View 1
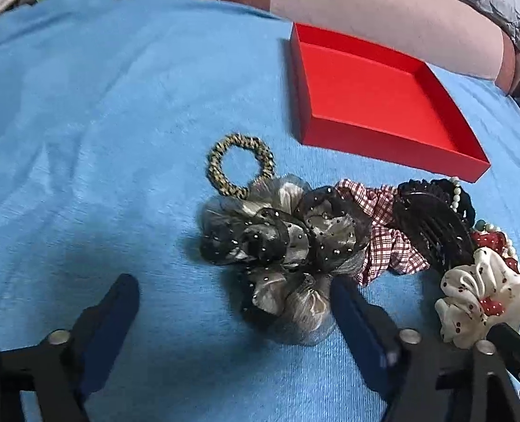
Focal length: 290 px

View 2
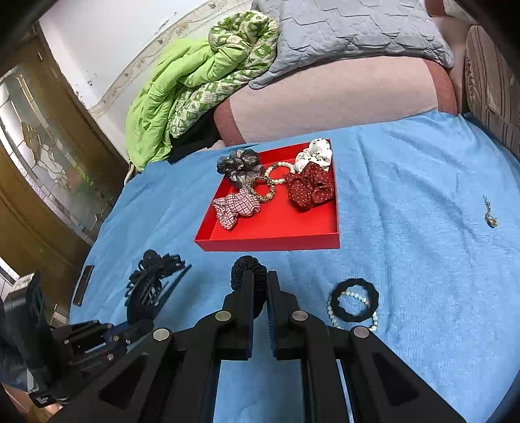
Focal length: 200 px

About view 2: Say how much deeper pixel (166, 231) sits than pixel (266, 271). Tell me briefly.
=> Around 12.4 in deeper.
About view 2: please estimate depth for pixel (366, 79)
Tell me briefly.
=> 14.2 in from the camera.
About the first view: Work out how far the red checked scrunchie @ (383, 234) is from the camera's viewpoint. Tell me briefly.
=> Estimated at 7.2 in.
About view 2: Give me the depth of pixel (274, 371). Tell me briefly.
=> The depth is 7.1 in.
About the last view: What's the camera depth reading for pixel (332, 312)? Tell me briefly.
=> About 7.9 in from the camera.
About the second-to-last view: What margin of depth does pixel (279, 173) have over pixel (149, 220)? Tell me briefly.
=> Roughly 1.8 in.
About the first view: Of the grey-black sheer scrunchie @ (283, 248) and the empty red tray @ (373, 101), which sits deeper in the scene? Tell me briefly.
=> The empty red tray is the farther one.
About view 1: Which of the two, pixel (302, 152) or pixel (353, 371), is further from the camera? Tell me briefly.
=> Pixel (302, 152) is further away.
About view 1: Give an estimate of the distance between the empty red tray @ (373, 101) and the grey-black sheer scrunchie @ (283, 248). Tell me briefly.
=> approx 10.6 in
